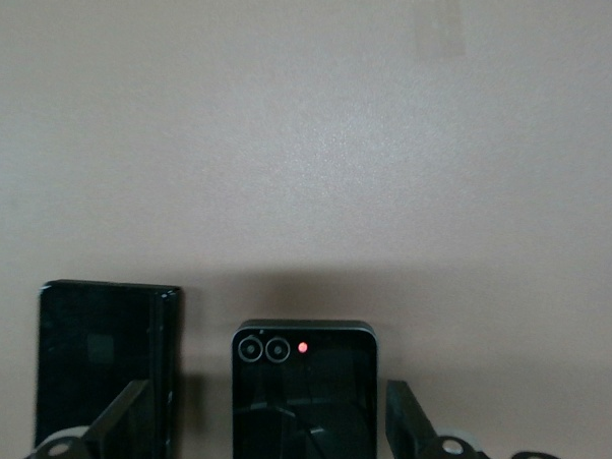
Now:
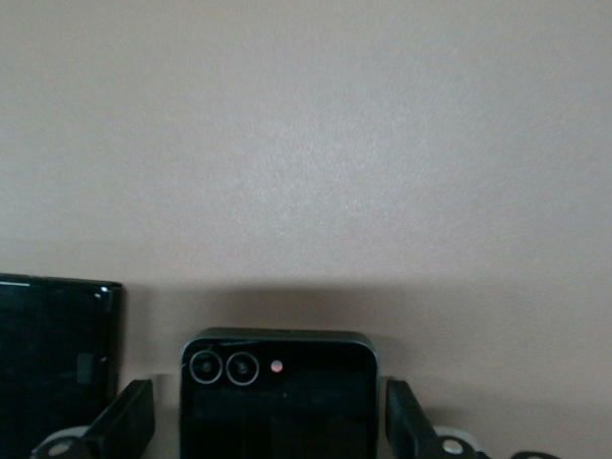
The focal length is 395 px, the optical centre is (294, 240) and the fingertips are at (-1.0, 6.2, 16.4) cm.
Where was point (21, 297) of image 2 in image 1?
[106, 300]
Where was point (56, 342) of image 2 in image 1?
[133, 334]
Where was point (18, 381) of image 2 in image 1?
[107, 363]
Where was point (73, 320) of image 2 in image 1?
[145, 316]
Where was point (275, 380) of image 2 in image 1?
[302, 357]
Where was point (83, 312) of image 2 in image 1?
[153, 311]
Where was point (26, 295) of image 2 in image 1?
[109, 298]
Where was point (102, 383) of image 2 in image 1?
[164, 367]
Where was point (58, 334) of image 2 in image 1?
[134, 327]
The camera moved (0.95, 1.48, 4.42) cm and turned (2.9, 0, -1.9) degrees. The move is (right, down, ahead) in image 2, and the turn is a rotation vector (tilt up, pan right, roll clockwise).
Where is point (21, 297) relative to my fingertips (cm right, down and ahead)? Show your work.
In image 1: (106, 300)
Lens distortion: small
With the camera's turn undone = (106, 300) rotated by (-2.9, 0, 1.9) degrees = (102, 314)
Parallax in x = 102 - 21 = 81 px
Pixels from centre = 102 - 294 = -192 px
Depth = (focal length · move right - pixels from centre · move ahead) / parallax = (395 · 0.95 - (-192) · 4.42) / 81 = (375.25 - (-848.64)) / 81 = 1223.89 / 81 = 15.1 cm
Right of the camera ≈ -10.6 cm
Down from the camera ≈ 2.2 cm
From the fingertips = (right, down, depth) - fingertips = (-10.6, 2.2, 15.1) - (-1.0, 6.2, 16.4) = (-9.6, -4.0, -1.3) cm
Between the fingers? no
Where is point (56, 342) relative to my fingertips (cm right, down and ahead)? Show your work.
In image 1: (133, 334)
Lens distortion: small
With the camera's turn undone = (133, 334) rotated by (-2.9, 0, 1.9) degrees = (127, 350)
Parallax in x = 127 - 56 = 71 px
Pixels from centre = 127 - 294 = -167 px
Depth = (focal length · move right - pixels from centre · move ahead) / parallax = (395 · 0.95 - (-167) · 4.42) / 71 = (375.25 - (-738.14)) / 71 = 1113.39 / 71 = 15.7 cm
Right of the camera = (x - centre x) · depth / focal length = (56 - 294) · 15.7 / 395 = -9.5 cm
Down from the camera = (y - centre y) · depth / focal length = (342 - 240) · 15.7 / 395 = 4.1 cm
From the fingertips = (right, down, depth) - fingertips = (-9.5, 4.1, 15.7) - (-1.0, 6.2, 16.4) = (-8.5, -2.1, -0.7) cm
Between the fingers? no
